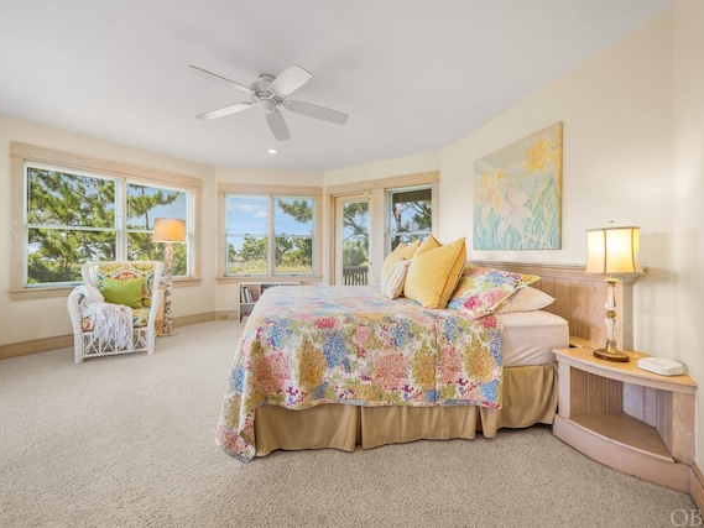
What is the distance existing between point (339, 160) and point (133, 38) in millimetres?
3005

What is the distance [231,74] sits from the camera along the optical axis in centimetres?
242

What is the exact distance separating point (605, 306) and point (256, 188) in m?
4.75

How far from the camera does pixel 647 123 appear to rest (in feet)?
6.19

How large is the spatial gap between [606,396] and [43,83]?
469 centimetres

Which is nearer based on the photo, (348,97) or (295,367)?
(295,367)

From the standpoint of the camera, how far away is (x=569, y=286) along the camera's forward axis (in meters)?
2.32

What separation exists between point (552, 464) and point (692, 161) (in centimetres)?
165

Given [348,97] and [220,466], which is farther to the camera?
[348,97]

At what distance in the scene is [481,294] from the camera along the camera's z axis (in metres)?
2.06

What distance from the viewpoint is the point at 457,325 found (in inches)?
73.3

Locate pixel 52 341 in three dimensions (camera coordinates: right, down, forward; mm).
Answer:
(-3425, 891, 3530)

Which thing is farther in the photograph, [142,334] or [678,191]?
[142,334]

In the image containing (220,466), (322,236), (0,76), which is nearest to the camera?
(220,466)

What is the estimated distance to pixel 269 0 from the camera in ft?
5.65

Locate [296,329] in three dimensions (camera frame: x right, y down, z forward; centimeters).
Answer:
(-31, 36, 172)

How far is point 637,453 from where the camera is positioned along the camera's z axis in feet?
5.10

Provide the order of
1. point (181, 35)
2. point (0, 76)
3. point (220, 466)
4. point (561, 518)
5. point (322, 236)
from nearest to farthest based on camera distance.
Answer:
1. point (561, 518)
2. point (220, 466)
3. point (181, 35)
4. point (0, 76)
5. point (322, 236)

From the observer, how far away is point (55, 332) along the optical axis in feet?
11.7

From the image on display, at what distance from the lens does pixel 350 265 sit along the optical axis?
530 cm

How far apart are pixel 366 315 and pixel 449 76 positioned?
1.98 metres

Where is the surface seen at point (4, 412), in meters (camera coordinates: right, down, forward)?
(-2.35, 1.00, 2.08)

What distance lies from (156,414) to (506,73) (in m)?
3.51
